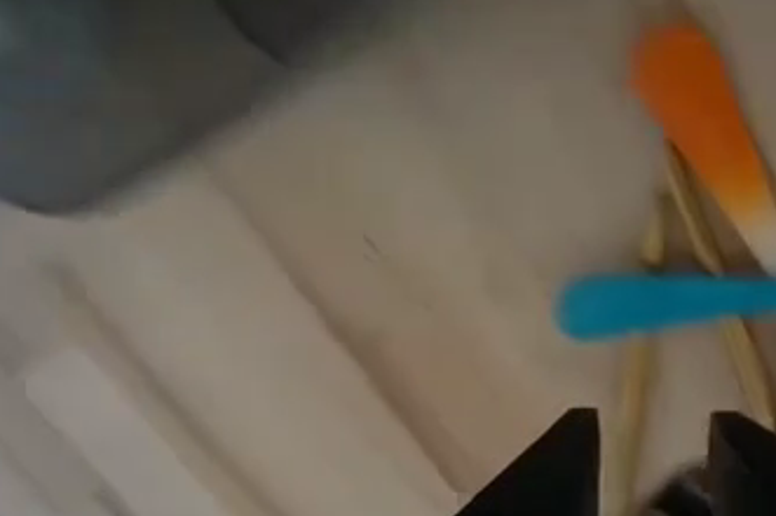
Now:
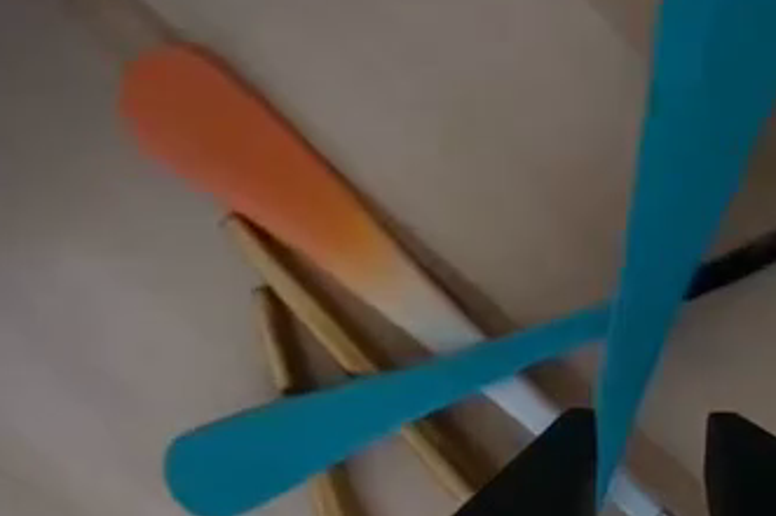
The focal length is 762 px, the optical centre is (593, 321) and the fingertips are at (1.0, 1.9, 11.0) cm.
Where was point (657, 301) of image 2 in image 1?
out of view
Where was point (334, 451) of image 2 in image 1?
[671, 317]
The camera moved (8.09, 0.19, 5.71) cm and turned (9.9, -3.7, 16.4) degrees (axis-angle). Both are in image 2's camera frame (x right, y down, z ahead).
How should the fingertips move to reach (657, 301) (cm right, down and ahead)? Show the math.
Match in image 1: out of view, so can't triangulate
Estimated depth ~ 11.5 cm
Right of the camera = (x - centre x) * depth / focal length = (657 - 593) * 11.5 / 762 = 1.0 cm
Down from the camera = (y - centre y) * depth / focal length = (301 - 321) * 11.5 / 762 = -0.3 cm
Offset = (right, down, depth) - fingertips = (1.0, -0.3, 11.5) - (1.0, 1.9, 11.0) = (0.0, -2.2, 0.5) cm
Would closing now pinch that exact spot? no
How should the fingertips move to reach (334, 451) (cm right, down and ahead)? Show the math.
Match in image 1: (671, 317)
Lens distortion: small
Corrected for the turn = (671, 317) rotated by (-9.9, 3.7, -16.4) degrees = (736, 419)
Shift in x = 736 - 334 = 402 px
Pixels from centre = 736 - 593 = 143 px
Depth = (focal length * move right - pixels from centre * move ahead) / shift = (762 * 8.09 - 143 * 5.71) / 402 = (6164.58 - 816.53) / 402 = 5348.05 / 402 = 13.3 cm
Right of the camera = (x - centre x) * depth / focal length = (334 - 593) * 13.3 / 762 = -4.5 cm
Down from the camera = (y - centre y) * depth / focal length = (451 - 321) * 13.3 / 762 = 2.3 cm
Offset = (right, down, depth) - fingertips = (-4.5, 2.3, 13.3) - (1.0, 1.9, 11.0) = (-5.5, 0.4, 2.3) cm
Would closing now pinch that exact spot? no
